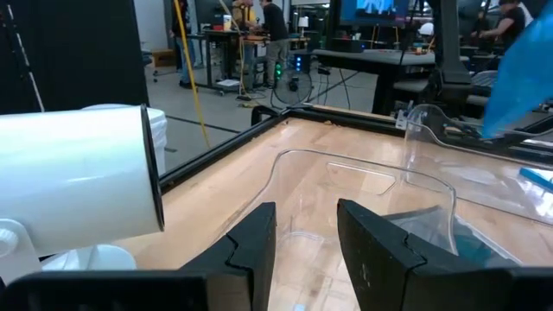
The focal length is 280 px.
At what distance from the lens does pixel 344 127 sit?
73.2 cm

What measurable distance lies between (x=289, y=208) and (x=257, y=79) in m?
3.76

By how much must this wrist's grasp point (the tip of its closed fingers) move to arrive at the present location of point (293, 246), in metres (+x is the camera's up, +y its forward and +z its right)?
(-0.084, 0.218, 0.007)

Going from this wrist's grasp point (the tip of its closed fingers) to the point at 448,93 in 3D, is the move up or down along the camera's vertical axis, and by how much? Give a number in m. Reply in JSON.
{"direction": "up", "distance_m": 0.162}

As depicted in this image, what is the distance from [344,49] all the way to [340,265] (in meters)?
1.09

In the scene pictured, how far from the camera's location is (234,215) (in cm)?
37.4

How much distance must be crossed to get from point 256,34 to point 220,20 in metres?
0.55

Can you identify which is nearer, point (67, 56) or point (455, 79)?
point (455, 79)

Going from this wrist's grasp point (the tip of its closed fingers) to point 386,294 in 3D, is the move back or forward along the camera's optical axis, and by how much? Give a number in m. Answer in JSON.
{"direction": "back", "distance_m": 0.041}

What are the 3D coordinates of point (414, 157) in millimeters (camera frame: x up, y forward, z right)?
(2, 572, 278)

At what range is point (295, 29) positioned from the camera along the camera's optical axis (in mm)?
4241

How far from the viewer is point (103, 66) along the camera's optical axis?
1686 millimetres

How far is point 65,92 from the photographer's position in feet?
4.74

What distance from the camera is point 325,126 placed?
73.1cm

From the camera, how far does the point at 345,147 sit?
61.3 cm

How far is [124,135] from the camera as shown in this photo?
0.635ft

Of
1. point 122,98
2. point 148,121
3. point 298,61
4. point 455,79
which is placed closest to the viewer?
point 148,121

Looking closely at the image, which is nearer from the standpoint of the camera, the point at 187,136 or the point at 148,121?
the point at 148,121

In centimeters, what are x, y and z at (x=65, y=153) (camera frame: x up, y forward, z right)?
(0.3, 18.0, -13.9)

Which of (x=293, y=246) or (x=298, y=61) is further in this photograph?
(x=298, y=61)

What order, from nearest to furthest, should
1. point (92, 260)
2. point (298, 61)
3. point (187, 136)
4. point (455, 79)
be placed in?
point (92, 260)
point (455, 79)
point (187, 136)
point (298, 61)

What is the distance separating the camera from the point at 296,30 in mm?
4239

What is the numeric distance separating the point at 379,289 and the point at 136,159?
0.17m

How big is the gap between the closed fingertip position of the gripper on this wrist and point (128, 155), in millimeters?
140

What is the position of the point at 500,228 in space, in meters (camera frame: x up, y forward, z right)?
(-0.095, 0.375, 0.301)

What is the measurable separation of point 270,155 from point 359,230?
1.559 ft

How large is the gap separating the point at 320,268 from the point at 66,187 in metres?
0.24
